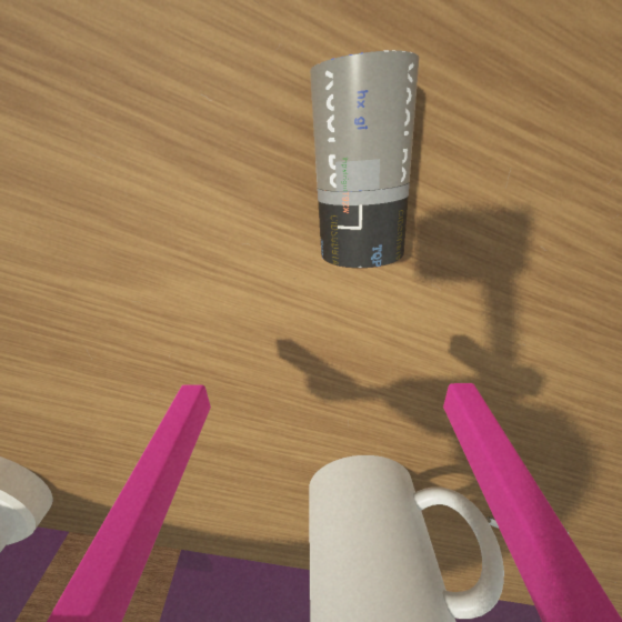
[request] To center the gripper on the mug at <388, 548>, go left or right? Tell me briefly.
[reply] Should be right.
[request] To center the gripper on the battery at <363, 154>, go left or right? Tell me briefly.
[reply] Should be right.
[request] To center the gripper on point <46, 36>, go left or right? Tell me briefly.
[reply] Should be left.
[request] To center the gripper on point <221, 78>, go left or right? Tell me briefly.
[reply] Should be left.
[request] To center the gripper on point <371, 281>, go left or right? Tell me briefly.
[reply] Should be right.
[request] How much more must the gripper move forward for its fingers to be level with the battery at <363, 154>? Measure in mm. Answer in a sentence.
[reply] I'd say 25 mm.
